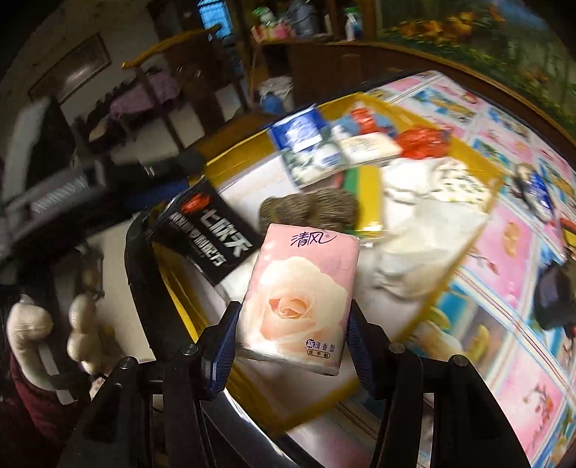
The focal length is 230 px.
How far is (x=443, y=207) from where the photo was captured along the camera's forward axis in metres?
0.150

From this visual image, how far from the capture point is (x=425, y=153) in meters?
0.203

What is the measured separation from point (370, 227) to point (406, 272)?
4.9 cm

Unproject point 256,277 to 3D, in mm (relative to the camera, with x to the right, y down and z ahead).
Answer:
(-16, 21, 111)

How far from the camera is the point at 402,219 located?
19.2 centimetres

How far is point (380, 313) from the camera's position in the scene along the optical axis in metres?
0.150

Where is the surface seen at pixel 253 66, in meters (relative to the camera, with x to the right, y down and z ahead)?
(-0.318, -1.548, 1.656)

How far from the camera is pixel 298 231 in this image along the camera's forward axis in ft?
0.395

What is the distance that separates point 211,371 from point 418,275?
0.125 metres

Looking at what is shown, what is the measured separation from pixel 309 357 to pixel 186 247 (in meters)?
0.117

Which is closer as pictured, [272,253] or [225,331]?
[225,331]

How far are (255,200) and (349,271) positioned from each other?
0.494 ft

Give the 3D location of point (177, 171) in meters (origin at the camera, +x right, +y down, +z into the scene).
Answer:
(-0.069, -0.040, 0.128)

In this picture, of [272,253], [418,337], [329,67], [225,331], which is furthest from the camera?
[329,67]

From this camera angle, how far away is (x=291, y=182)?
23.9cm

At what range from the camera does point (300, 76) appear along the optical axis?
1.420 meters

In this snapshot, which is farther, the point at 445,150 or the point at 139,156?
the point at 139,156

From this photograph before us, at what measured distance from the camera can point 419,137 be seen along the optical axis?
0.206 meters

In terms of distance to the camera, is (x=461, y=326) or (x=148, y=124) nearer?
(x=461, y=326)

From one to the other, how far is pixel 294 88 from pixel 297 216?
183.7 centimetres

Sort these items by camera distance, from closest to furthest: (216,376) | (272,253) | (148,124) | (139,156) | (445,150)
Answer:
1. (216,376)
2. (272,253)
3. (445,150)
4. (139,156)
5. (148,124)

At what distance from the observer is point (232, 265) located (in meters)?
0.149
